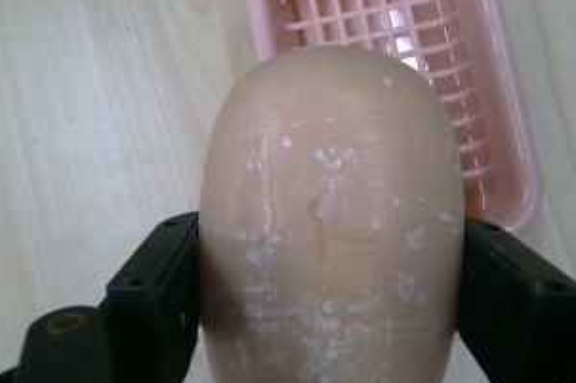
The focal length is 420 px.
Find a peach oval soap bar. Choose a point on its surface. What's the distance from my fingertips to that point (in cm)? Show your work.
Where the fingertips would meet: at (316, 233), depth ≈ 11.2 cm
Peach oval soap bar: at (332, 202), depth ≈ 6.9 cm
Forward = object depth - fingertip depth = 6.9 - 11.2 = -4.3 cm
Right of the fingertips ≈ -0.1 cm
Down from the fingertips ≈ -0.8 cm
Total distance = sqrt(forward^2 + right^2 + down^2) = sqrt((-4.3)^2 + (-0.1)^2 + (-0.8)^2) = 4.4 cm
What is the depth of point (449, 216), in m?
0.076
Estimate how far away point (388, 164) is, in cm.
7.0
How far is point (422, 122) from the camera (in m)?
0.073
